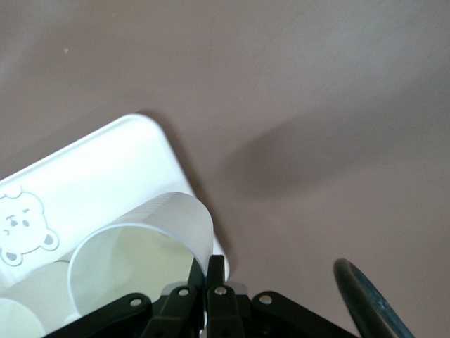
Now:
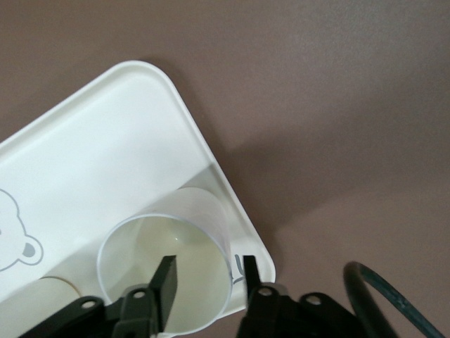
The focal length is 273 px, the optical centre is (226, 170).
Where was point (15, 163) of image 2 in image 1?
[43, 175]
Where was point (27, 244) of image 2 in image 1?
[47, 235]
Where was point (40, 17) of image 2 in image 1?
[70, 74]
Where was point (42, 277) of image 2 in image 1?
[57, 261]
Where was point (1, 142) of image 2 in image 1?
[34, 159]
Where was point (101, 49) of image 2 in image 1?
[112, 99]
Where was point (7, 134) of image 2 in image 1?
[39, 153]
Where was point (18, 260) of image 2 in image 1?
[40, 247]
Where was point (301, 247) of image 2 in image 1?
[250, 251]
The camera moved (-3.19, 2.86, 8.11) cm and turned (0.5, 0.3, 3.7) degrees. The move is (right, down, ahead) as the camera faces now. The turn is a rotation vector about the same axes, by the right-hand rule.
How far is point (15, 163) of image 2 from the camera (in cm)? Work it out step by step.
In image 1: (43, 175)
Lens distortion: small
Without the rotation = (43, 175) rotated by (-0.5, -0.3, -3.7) degrees = (42, 189)
Disparity in x = 42 - 15 = 27 px
Pixels from centre = 42 - 226 = -184 px
Depth = (focal length * move right - pixels from centre * move ahead) / disparity = (273 * (-3.19) - (-184) * 8.11) / 27 = (-870.87 - (-1492.24)) / 27 = 621.37 / 27 = 23.0 cm
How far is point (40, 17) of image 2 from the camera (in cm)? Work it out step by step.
In image 1: (70, 74)
Lens distortion: small
Without the rotation = (70, 74) rotated by (-0.5, -0.3, -3.7) degrees = (63, 87)
Disparity in y = 87 - 17 = 70 px
Pixels from centre = 87 - 170 = -83 px
Depth = (focal length * move down - pixels from centre * move ahead) / disparity = (273 * 2.86 - (-83) * 8.11) / 70 = (780.78 - (-673.13)) / 70 = 1453.91 / 70 = 20.8 cm
